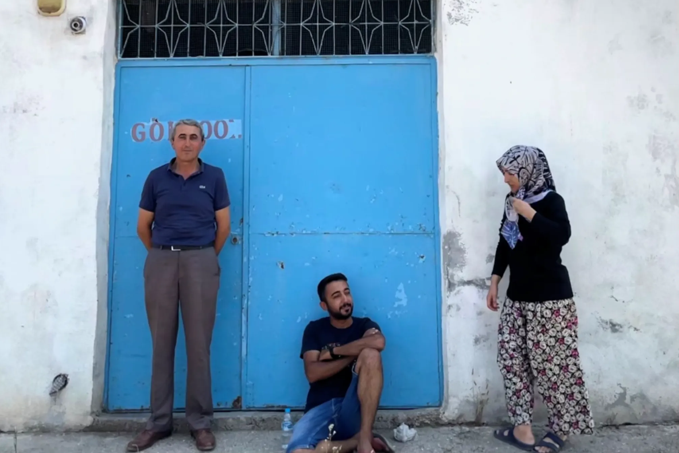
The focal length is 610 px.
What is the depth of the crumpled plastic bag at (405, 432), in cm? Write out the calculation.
Opposite edges: (393, 432), (417, 432)
True span: about 12.9 cm
Apparent span = 417 - 393 = 24 px
Distance from the camera = focal length * true span / apparent span = 610 * 12.9 / 24 = 327.9 cm
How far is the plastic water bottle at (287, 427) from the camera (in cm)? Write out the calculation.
Opposite edges: (286, 408), (285, 449)
True span: about 23.4 cm
Apparent span = sqrt((286 - 285)^2 + (449 - 408)^2) = 41 px
Distance from the camera = focal length * true span / apparent span = 610 * 23.4 / 41 = 348.1 cm
